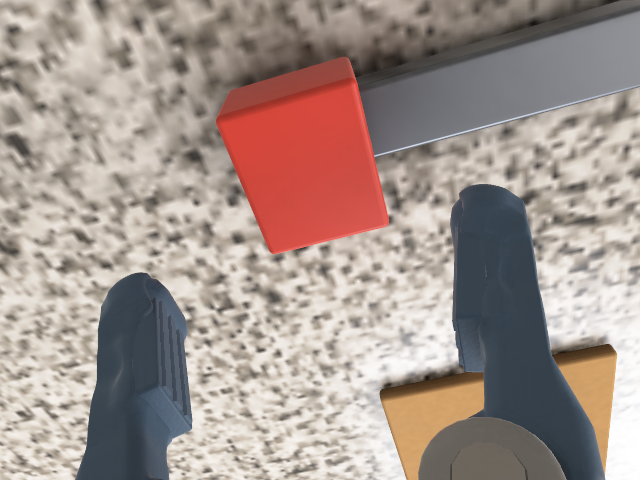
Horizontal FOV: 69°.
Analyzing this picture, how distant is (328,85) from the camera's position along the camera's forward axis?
0.405 ft

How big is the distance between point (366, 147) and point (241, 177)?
0.037 meters

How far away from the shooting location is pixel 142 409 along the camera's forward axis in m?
0.090

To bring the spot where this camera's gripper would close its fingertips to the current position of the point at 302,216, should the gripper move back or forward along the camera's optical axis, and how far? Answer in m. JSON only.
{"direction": "forward", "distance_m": 0.021}

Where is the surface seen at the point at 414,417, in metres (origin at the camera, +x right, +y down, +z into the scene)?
(0.051, 0.096, 0.255)

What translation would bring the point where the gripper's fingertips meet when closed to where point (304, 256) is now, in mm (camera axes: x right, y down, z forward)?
(-4, 1, 81)

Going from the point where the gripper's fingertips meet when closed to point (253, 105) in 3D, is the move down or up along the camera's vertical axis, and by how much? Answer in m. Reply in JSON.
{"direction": "up", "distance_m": 0.042}

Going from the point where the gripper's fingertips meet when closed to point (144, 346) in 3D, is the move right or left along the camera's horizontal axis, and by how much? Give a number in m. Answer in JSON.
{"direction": "left", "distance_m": 0.035}

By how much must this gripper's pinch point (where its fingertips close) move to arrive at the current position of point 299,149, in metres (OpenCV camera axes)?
(-0.003, -0.031, 0.009)

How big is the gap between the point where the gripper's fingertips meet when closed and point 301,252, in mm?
80

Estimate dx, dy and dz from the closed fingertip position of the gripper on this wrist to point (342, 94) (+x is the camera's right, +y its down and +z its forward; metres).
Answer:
(0.009, -0.044, 0.001)

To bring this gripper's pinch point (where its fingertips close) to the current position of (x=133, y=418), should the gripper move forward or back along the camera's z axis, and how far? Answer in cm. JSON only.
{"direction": "back", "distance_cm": 3.6}

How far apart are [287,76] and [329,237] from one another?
0.051 meters

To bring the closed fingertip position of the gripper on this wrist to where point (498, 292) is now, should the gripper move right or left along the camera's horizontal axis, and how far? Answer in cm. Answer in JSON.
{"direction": "right", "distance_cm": 3.5}

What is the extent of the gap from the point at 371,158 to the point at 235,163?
1.53 inches

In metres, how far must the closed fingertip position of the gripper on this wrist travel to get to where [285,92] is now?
0.047

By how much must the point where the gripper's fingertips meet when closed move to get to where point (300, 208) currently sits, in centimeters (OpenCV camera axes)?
(-0.3, -1.6, 2.0)

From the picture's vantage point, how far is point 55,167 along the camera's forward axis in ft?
0.586

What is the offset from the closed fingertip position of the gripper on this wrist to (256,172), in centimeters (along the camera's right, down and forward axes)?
(-1.6, -2.5, 1.3)

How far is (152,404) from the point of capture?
0.304 ft
